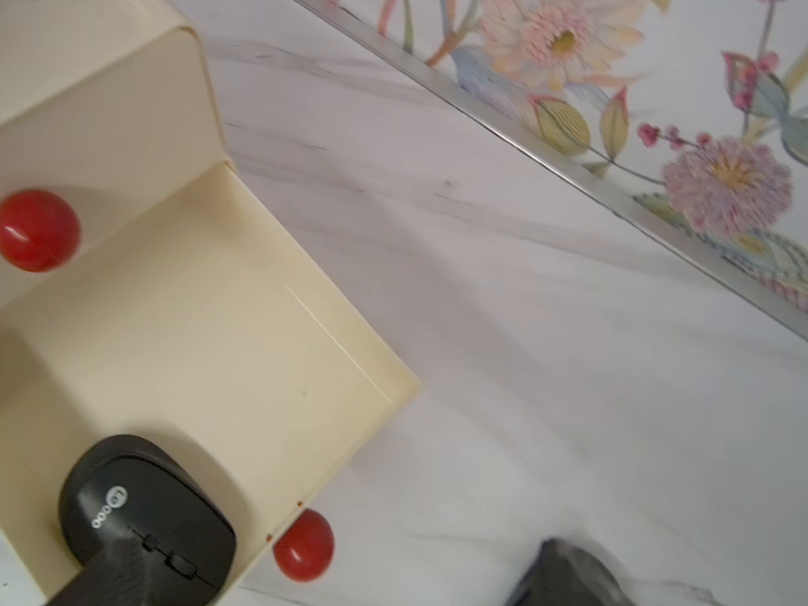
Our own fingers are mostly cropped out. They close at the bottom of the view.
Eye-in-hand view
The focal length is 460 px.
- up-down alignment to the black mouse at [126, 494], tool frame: down 9.5 cm
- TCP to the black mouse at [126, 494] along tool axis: 10.6 cm
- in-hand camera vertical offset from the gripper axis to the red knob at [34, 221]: up 3.7 cm
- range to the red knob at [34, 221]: 17.6 cm
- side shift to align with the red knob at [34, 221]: left 11.7 cm
